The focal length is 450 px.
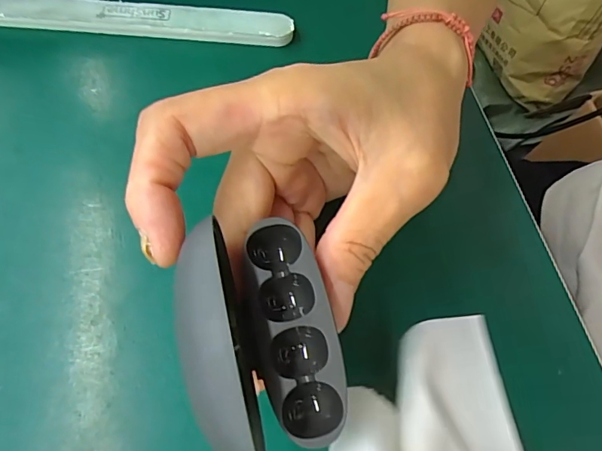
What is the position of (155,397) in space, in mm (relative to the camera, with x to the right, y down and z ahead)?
(-56, 66, 175)

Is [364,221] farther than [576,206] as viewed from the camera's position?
No

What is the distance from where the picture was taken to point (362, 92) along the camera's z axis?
0.147 m

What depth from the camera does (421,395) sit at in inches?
6.55

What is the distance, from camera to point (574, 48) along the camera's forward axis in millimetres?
865

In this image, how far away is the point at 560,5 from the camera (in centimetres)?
80.5

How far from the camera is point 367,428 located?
135 mm

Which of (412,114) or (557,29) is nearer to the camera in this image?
(412,114)

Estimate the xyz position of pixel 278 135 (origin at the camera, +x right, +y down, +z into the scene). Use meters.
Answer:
(-0.007, -0.029, 0.144)

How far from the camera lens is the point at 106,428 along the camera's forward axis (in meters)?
0.168

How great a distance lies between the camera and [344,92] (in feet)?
0.472

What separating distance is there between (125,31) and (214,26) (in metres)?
0.051

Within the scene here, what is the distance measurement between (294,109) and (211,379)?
0.263 feet

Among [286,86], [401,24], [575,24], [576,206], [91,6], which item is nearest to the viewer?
[286,86]

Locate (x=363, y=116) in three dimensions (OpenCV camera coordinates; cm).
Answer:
(2.0, -3.6, 14.7)

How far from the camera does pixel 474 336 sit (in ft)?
0.636

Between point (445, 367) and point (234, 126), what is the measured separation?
4.93 inches

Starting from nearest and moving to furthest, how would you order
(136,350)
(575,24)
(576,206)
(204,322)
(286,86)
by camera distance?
(204,322), (286,86), (136,350), (576,206), (575,24)

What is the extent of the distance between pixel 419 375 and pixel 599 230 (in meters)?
0.229

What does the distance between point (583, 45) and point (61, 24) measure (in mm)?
939

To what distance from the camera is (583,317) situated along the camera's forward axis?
29.6 centimetres

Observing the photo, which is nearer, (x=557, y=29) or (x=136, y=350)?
(x=136, y=350)
